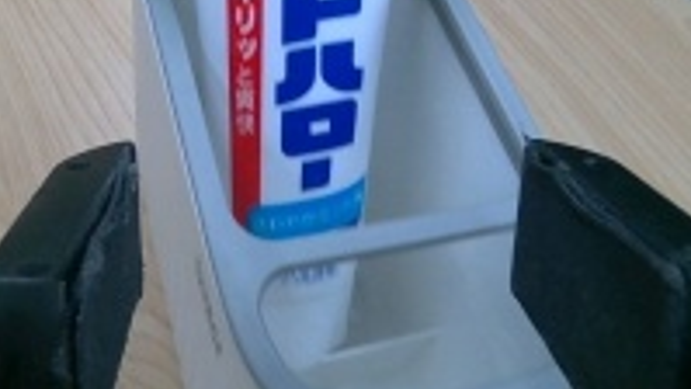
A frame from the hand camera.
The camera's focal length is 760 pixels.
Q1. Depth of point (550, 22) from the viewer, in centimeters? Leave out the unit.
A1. 36.7

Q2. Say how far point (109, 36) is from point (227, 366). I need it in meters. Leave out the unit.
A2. 0.195

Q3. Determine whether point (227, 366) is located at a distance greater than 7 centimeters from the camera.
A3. Yes

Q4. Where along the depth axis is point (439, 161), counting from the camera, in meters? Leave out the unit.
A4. 0.193

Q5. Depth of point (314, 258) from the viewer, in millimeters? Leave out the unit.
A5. 144

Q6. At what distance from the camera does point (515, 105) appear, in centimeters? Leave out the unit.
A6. 17.6

